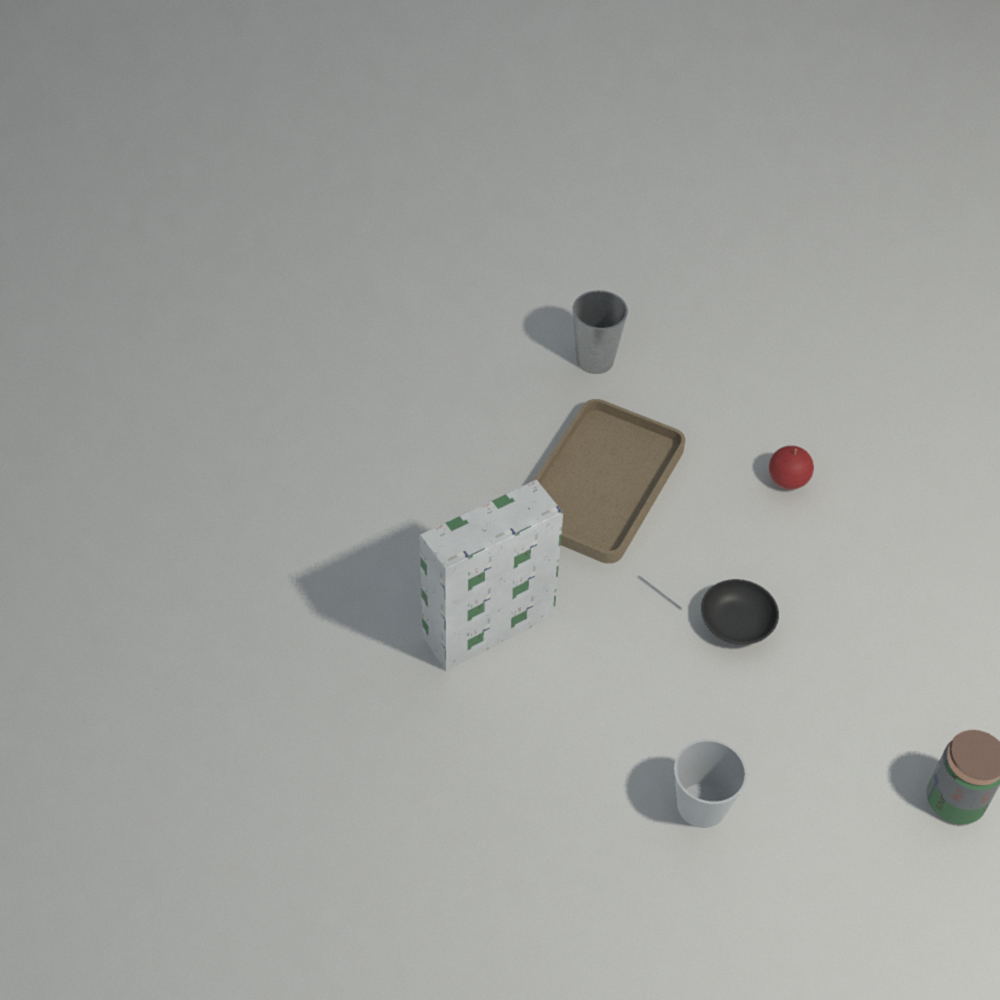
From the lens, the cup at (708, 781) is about 1.91 m away.
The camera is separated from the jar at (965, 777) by 1.82 m.
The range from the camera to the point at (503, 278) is 2.46 m.
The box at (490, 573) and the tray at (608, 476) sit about 0.37 m from each other.
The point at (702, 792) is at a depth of 1.91 m.
